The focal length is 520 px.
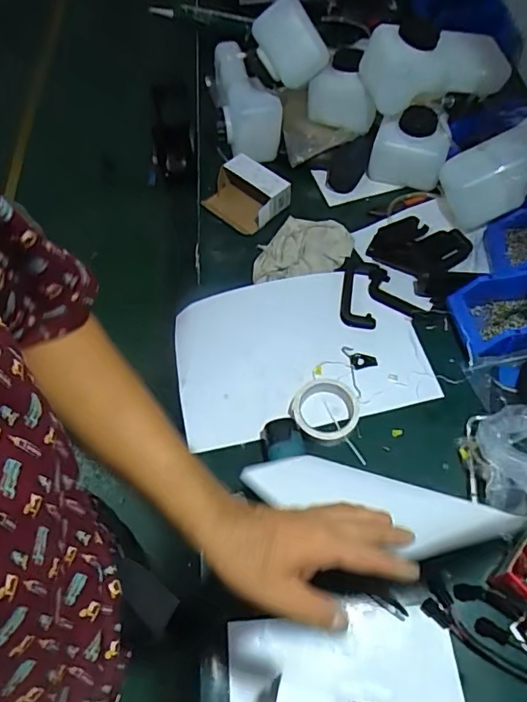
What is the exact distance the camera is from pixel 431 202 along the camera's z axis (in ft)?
3.189

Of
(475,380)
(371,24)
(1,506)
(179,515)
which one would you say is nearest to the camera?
(1,506)

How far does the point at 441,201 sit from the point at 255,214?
34.6 cm

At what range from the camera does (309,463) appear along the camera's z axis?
701 millimetres

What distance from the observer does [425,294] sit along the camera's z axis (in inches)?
34.69

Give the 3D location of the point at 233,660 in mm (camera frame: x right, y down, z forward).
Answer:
(-36, 370, 624)

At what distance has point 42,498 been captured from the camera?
294mm

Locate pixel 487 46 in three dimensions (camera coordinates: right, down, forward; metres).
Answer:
(0.372, -0.507, 0.866)

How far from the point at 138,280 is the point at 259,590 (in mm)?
1865

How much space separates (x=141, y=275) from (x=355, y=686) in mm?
1740

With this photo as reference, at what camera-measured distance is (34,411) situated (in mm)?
294

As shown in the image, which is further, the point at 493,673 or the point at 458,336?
the point at 458,336

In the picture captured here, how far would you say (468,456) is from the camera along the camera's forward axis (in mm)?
735

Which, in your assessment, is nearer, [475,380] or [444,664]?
[444,664]

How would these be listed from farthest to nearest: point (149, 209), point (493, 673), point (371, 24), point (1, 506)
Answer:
point (149, 209) > point (371, 24) > point (493, 673) > point (1, 506)

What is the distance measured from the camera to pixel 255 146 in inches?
39.66

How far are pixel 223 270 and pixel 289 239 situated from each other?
0.418 feet

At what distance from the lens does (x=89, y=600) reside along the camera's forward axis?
366mm

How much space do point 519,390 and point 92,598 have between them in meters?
0.661

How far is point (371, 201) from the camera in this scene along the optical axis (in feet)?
3.282

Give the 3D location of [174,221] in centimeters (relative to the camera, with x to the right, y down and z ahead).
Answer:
(-33.3, -48.3, 194.3)

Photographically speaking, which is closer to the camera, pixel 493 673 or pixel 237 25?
pixel 493 673

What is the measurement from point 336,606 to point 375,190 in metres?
0.816
